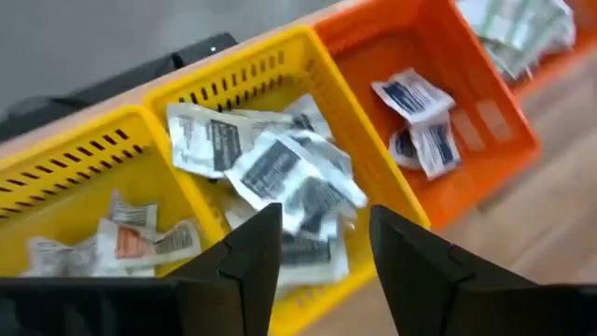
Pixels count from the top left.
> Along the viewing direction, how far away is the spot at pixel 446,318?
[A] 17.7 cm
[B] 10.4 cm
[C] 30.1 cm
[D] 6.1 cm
D
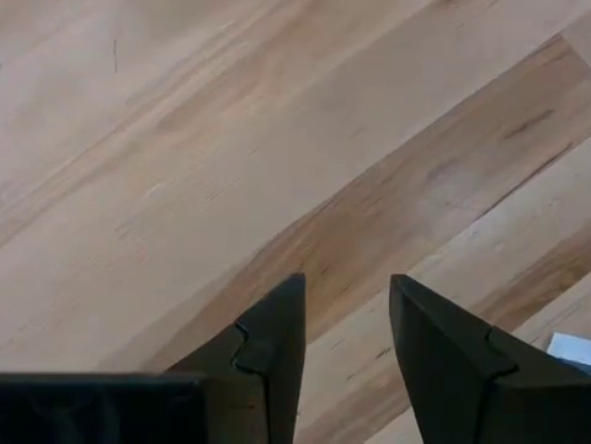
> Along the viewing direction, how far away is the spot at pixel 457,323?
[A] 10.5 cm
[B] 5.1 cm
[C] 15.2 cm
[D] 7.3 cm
D
